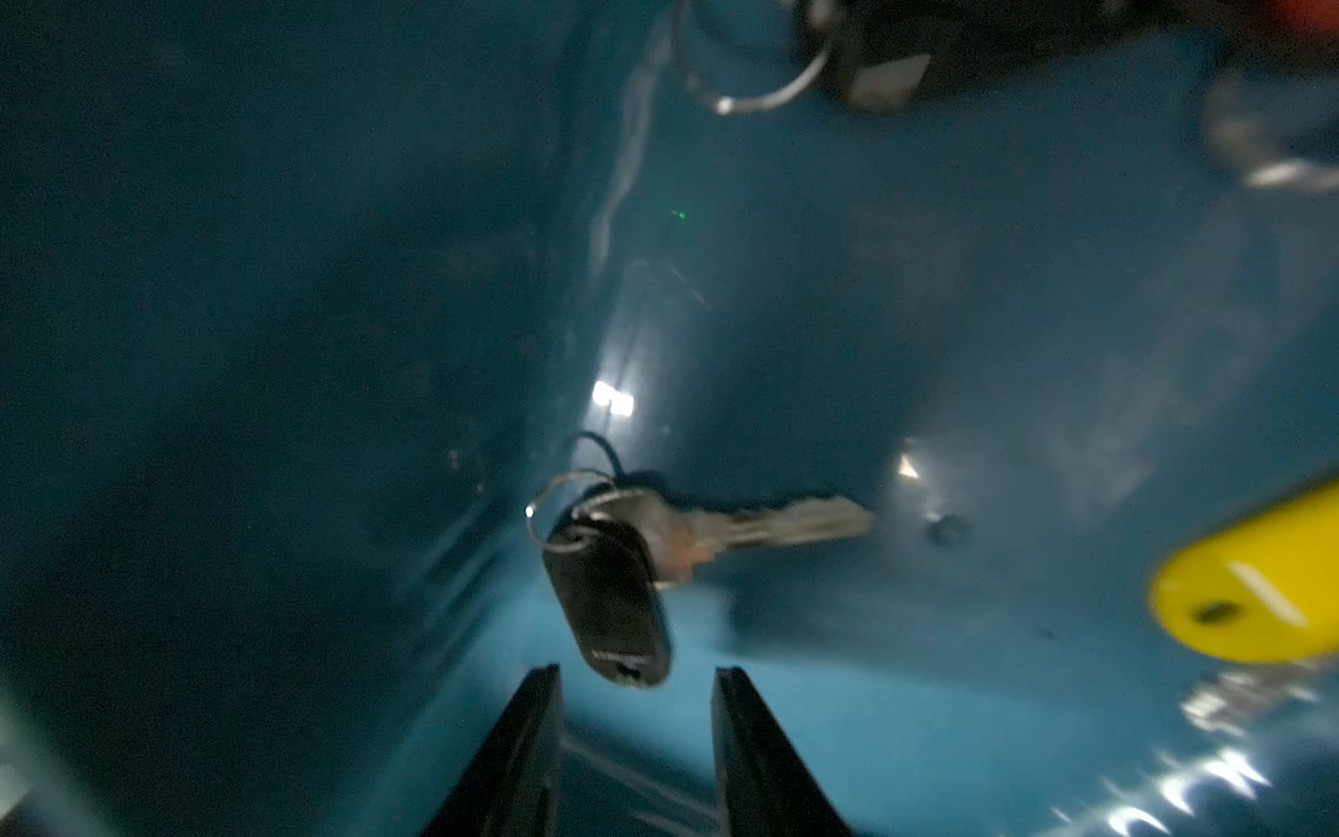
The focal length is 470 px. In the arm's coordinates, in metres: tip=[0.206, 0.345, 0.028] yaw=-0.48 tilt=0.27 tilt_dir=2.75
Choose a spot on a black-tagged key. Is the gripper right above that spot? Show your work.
Black-tagged key: pixel (608, 602)
Going straight down, the gripper lands at: (661, 657)
Error right in the picture ≈ -0.011 m
Error up in the picture ≈ 0.013 m
Picture right, in the arm's axes = (cos(yaw), sin(yaw)) = (cos(-0.48), sin(-0.48)) = (0.887, -0.462)
Picture up, in the arm's axes = (-sin(yaw), cos(yaw)) = (0.462, 0.887)
Move = error right × picture right + error up × picture up = -0.011 × (0.887, -0.462) + 0.013 × (0.462, 0.887) = (-0.004, 0.017) m
Target = tip + move = (0.206, 0.345) + (-0.004, 0.017) = (0.202, 0.362) m
Length of the move = √((-0.004)² + 0.017²) = 0.017 m
Lined up (within 0.02 m)? 0.017 < 0.02, so yes
